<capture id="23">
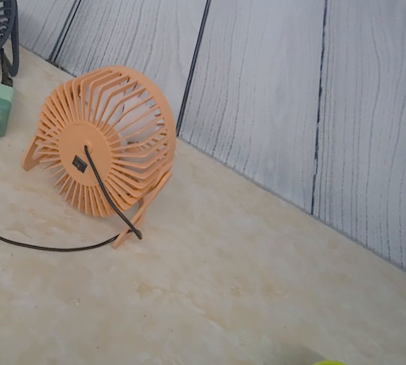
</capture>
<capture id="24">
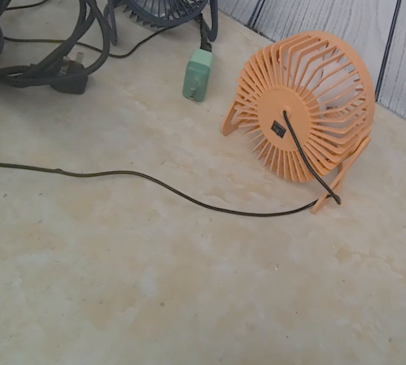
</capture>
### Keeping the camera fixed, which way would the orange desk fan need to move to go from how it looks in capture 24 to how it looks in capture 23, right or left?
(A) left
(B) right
A

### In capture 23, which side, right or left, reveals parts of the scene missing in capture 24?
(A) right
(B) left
A

